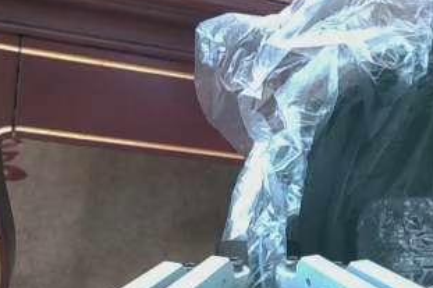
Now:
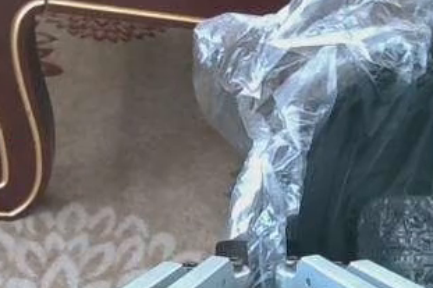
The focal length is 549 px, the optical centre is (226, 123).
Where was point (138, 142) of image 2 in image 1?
[98, 249]
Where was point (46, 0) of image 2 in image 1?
[14, 128]
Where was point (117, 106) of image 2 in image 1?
[79, 211]
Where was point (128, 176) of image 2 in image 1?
[86, 284]
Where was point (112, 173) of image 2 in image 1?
[70, 281]
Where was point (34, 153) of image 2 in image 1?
out of view
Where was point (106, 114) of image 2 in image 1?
[67, 220]
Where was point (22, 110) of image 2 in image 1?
out of view
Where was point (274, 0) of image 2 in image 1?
hidden
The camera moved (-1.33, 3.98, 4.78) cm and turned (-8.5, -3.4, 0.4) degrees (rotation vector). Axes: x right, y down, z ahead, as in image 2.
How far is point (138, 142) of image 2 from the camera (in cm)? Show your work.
Same point in image 1: (98, 249)
Lens distortion: small
With the camera's turn undone = (98, 249) rotated by (8.5, 3.4, -0.4) degrees = (135, 165)
Shift in y = 165 - 142 = 23 px
Pixels from centre = 165 - 123 = 42 px
Depth = (focal length * move down - pixels from centre * move ahead) / shift = (549 * 3.98 - 42 * 4.78) / 23 = (2185.02 - 200.76) / 23 = 1984.26 / 23 = 86.3 cm
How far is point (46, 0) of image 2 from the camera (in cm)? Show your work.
Same point in image 1: (14, 128)
Lens distortion: small
With the camera's turn undone = (14, 128) rotated by (8.5, 3.4, -0.4) degrees = (49, 48)
Shift in y = 48 - 0 = 48 px
Pixels from centre = 48 - 123 = -75 px
Depth = (focal length * move down - pixels from centre * move ahead) / shift = (549 * 3.98 - (-75) * 4.78) / 48 = (2185.02 - (-358.5)) / 48 = 2543.52 / 48 = 53.0 cm
